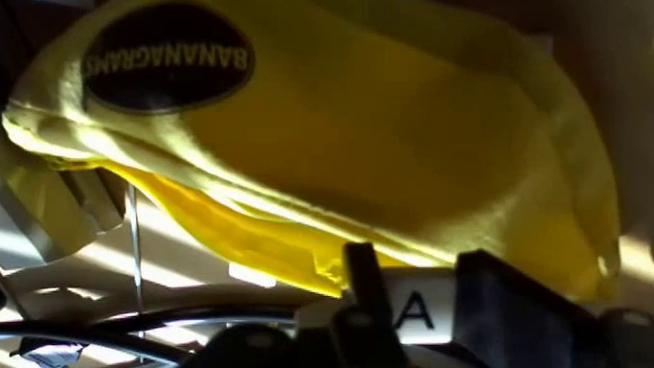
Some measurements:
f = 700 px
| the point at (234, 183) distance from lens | 186 mm. |
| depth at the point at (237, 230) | 228 mm. |
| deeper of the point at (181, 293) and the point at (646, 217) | The point at (181, 293). |
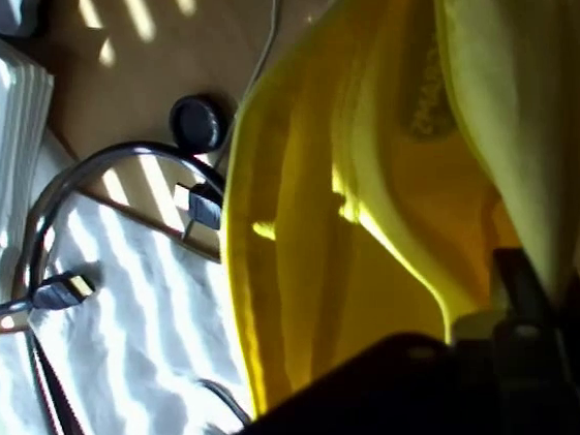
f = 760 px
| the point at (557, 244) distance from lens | 131 mm. |
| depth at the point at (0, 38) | 453 mm. |
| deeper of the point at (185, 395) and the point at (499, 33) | The point at (185, 395). |
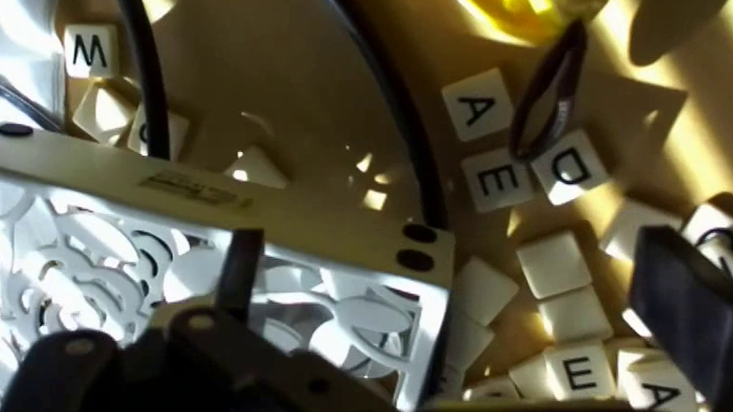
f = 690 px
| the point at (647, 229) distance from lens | 164 mm. |
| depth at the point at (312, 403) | 89 mm. |
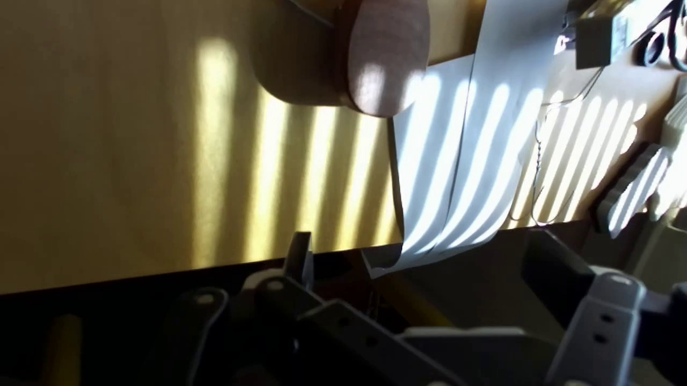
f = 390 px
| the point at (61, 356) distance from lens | 788 mm. |
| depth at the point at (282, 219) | 227 mm. |
